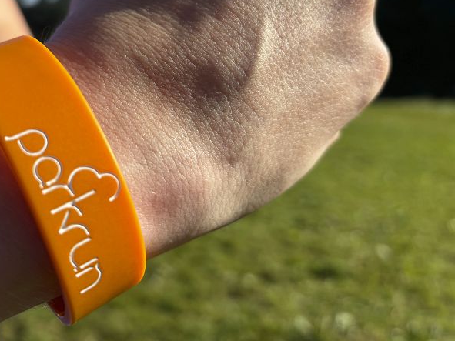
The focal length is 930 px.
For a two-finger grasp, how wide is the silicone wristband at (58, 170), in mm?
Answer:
Just about 24 mm.
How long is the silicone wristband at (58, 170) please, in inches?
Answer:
About 2.7 in, I think.
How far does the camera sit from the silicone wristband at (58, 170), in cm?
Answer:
The silicone wristband at (58, 170) sits about 22.8 cm away.
